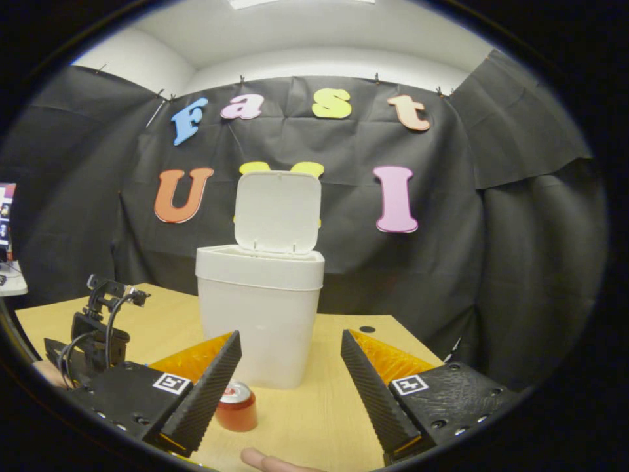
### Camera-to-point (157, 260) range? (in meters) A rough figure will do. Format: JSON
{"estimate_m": 0.77}

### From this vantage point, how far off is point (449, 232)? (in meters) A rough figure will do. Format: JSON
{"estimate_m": 0.74}

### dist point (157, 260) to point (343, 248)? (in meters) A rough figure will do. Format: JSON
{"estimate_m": 0.84}

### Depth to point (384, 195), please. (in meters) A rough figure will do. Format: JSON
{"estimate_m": 0.77}

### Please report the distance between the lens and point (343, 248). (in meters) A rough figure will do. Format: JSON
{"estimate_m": 0.78}

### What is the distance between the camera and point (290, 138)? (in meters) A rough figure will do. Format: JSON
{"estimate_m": 0.84}

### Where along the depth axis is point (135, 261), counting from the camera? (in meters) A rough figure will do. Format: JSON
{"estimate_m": 0.77}

